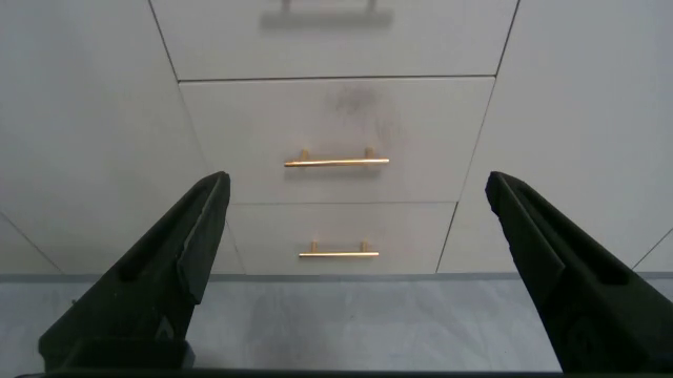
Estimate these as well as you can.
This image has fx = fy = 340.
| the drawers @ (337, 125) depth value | 45.2 cm |
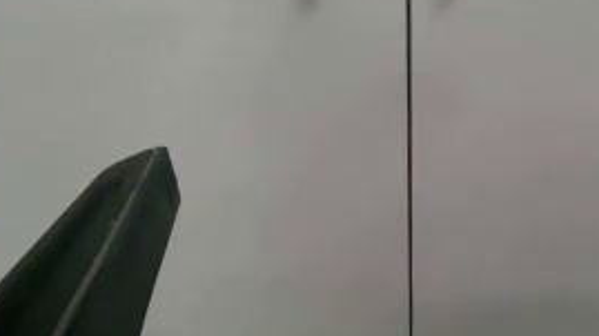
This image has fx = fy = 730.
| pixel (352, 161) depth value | 45.7 cm |
